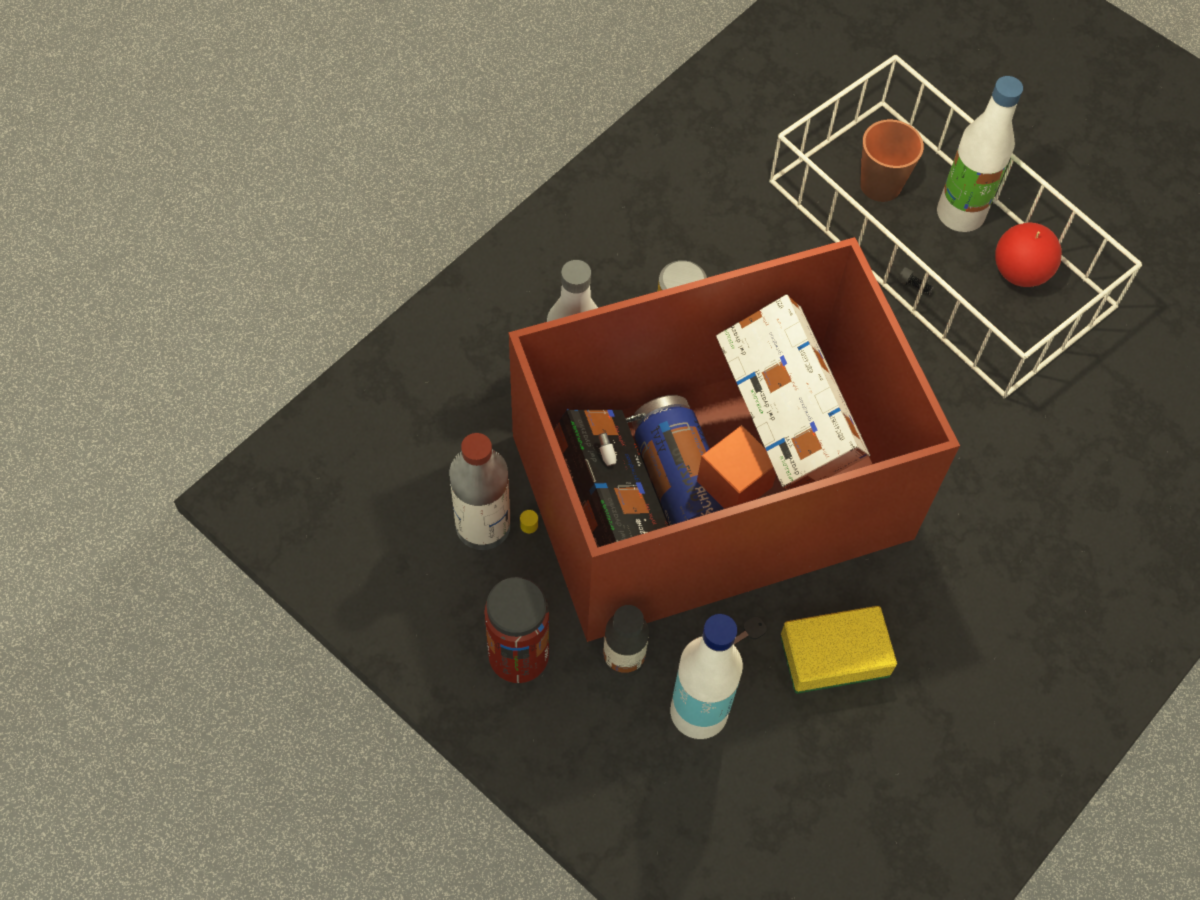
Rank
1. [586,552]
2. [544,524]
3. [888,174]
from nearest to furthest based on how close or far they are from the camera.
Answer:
1. [586,552]
2. [544,524]
3. [888,174]

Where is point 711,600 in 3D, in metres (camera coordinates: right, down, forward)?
(0.119, 0.161, 1.703)

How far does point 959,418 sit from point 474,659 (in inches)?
24.40

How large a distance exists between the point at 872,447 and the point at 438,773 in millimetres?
1064

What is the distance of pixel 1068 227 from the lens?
1885mm

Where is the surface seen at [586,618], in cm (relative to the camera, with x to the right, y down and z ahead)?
(-1.4, 17.3, 164.0)

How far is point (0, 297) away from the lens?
2.909 meters

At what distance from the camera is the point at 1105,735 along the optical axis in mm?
1653

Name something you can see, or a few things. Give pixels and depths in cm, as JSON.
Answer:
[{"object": "bottle", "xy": [707, 680], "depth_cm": 150.3}, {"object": "bolt", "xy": [913, 280], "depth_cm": 189.5}]

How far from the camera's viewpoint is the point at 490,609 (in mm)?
1543

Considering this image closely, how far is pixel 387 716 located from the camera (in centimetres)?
256.1

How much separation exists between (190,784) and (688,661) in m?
1.268

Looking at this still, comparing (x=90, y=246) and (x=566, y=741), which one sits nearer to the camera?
(x=566, y=741)

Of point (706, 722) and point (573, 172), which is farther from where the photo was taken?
point (573, 172)

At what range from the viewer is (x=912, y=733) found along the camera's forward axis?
1.648m

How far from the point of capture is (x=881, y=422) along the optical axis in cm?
172.5

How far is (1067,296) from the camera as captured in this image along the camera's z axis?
6.256ft

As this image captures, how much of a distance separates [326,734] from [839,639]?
3.784 feet
